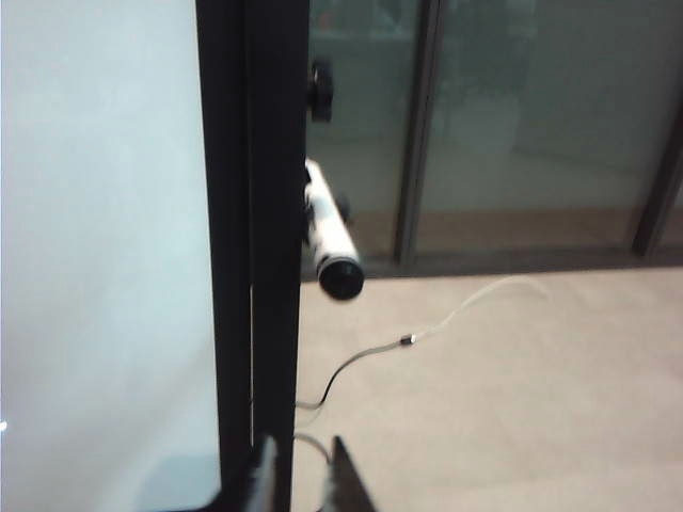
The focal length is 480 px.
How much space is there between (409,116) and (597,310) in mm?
1012

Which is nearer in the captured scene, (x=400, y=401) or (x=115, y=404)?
(x=115, y=404)

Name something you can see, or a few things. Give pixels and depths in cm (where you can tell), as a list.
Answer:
- glass partition (534, 128)
- marker (329, 238): 17.1 cm

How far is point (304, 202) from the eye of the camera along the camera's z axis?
0.672ft

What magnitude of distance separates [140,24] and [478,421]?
1.300m

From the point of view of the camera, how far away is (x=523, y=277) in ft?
6.676

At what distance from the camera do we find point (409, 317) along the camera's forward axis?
170.0 centimetres

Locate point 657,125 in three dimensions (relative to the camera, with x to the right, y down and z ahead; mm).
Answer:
(1141, -475, 1791)

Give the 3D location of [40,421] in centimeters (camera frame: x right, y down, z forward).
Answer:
(-14.2, 7.7, 22.5)

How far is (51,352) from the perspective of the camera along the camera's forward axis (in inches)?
8.28

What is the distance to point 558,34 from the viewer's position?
1.571 meters

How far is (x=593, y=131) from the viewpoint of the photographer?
176.3 cm

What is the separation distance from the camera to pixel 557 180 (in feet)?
6.028

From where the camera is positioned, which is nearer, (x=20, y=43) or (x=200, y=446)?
(x=20, y=43)

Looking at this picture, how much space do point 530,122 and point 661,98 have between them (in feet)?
1.615

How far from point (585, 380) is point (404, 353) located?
0.540 metres

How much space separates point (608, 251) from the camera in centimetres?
204.2

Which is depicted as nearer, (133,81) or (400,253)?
(133,81)
